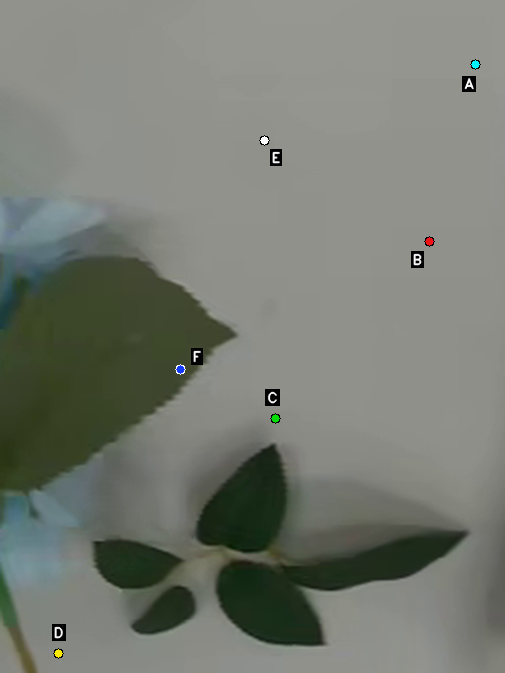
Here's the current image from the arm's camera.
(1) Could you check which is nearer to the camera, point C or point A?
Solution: point A
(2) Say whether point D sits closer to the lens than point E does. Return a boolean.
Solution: False
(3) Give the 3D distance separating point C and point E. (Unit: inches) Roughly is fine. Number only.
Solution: 4
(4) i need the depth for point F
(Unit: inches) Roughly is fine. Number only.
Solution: 12
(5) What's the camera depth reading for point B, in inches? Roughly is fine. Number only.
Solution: 11
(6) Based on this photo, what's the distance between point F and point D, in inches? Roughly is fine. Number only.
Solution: 7
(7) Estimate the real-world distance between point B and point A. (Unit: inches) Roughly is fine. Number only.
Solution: 2
